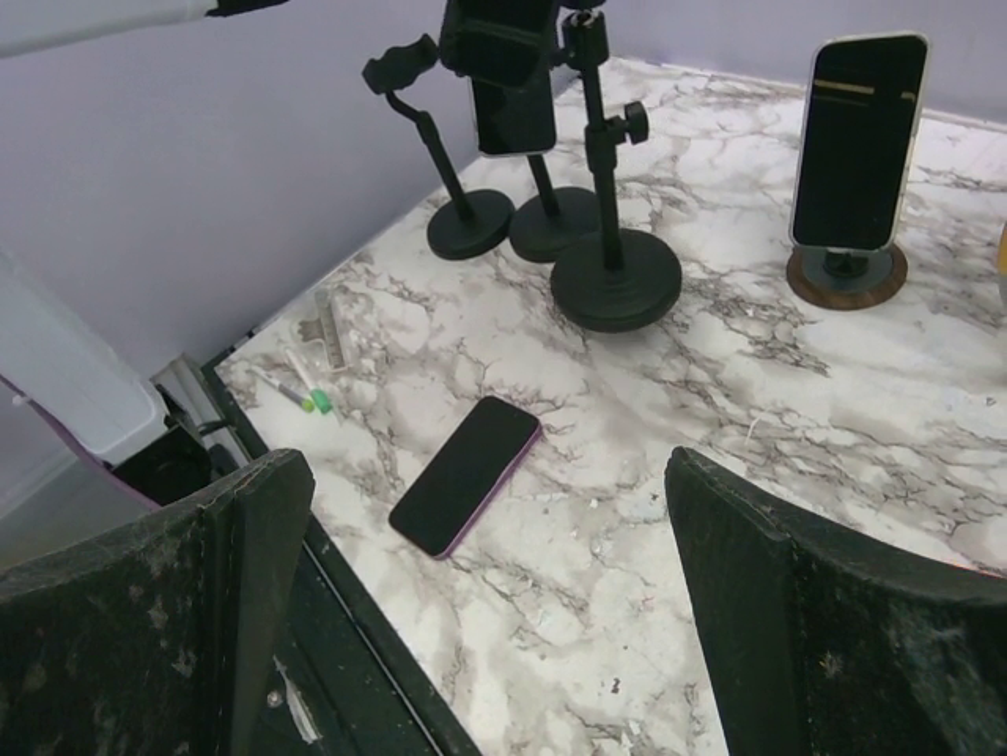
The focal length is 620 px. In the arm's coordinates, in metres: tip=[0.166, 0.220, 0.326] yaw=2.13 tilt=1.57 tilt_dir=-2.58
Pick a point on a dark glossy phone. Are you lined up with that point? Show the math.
Dark glossy phone: pixel (480, 455)
Where the gripper would land, going straight down: (654, 727)
Offset right in the image ≈ -0.116 m
Offset up in the image ≈ 0.215 m
Image right, in the arm's axes = (cos(yaw), sin(yaw)) = (cos(2.13), sin(2.13)) = (-0.531, 0.848)
Image up, in the arm's axes = (-sin(yaw), cos(yaw)) = (-0.848, -0.531)
Move = offset right · image right + offset up · image up = -0.116 · (-0.531, 0.848) + 0.215 · (-0.848, -0.531) = (-0.121, -0.213) m
New position = tip + move = (0.166, 0.220) + (-0.121, -0.213) = (0.045, 0.007) m
Distance to move = √((-0.121)² + (-0.213)²) = 0.245 m
Lined up (within 0.02 m)? 0.245 ≥ 0.02, so no
